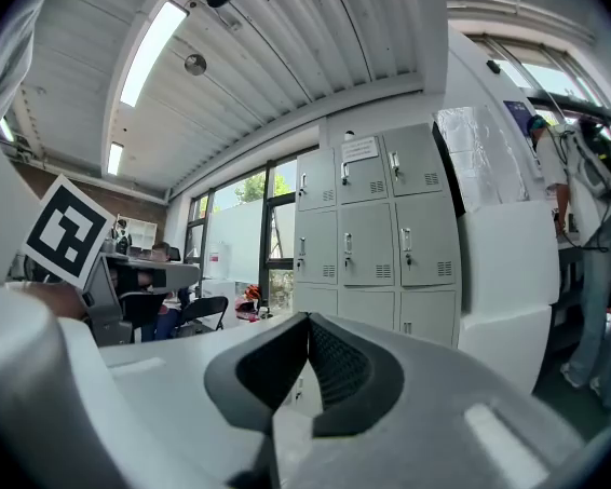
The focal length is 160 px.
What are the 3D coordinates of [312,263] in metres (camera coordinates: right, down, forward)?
(0.041, 0.114, 0.952)

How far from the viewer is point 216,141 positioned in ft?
6.84

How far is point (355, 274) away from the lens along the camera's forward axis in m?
0.82

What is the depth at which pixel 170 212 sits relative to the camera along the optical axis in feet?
11.29

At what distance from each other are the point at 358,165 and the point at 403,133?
0.34m

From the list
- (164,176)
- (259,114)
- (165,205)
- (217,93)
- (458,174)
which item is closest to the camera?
(458,174)

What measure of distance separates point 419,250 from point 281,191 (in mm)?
1879

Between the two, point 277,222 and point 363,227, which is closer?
point 363,227

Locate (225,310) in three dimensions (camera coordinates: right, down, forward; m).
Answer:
(-0.712, 0.589, 1.329)

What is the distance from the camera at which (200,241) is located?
3.07m

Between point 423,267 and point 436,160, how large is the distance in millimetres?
570

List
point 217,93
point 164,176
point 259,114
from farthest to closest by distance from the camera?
1. point 164,176
2. point 259,114
3. point 217,93

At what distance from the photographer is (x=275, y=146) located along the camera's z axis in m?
1.95

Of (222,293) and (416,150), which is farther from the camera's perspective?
(222,293)

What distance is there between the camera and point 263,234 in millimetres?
2094

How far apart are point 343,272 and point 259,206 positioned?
180.6 cm

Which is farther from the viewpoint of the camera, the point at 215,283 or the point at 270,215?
the point at 270,215

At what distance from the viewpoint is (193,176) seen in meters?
2.77

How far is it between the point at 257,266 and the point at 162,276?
209.8cm

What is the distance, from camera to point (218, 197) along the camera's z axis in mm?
2921

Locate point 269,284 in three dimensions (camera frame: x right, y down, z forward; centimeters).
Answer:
(-46.2, 51.3, 204.7)

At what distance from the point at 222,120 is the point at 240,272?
84.36 inches

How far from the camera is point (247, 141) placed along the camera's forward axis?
2016 millimetres
